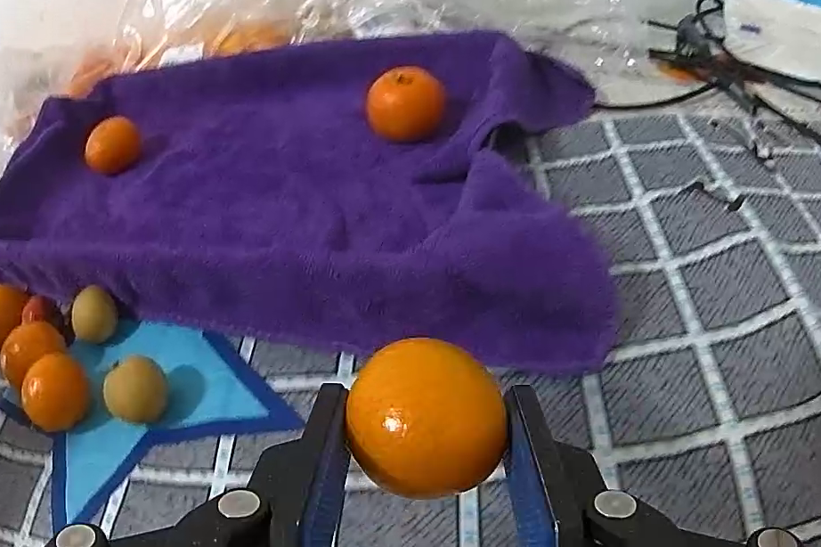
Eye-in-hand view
From the camera's view, to reach the orange at x=427, y=432, which way must the purple towel at x=264, y=215 travel horizontally? Return JSON.
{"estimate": "right"}
In the image, is the purple towel at x=264, y=215 up or down from the orange at x=427, y=432? Return JSON.
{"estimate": "up"}
Is a gripper opening of 4.3 cm wide enough to fit around the orange at x=427, y=432? Return JSON.
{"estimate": true}
If the purple towel at x=264, y=215 stays put, does the orange at x=427, y=432 need a nudge closer to the camera or farther from the camera to meet it? Return JSON.
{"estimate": "farther"}
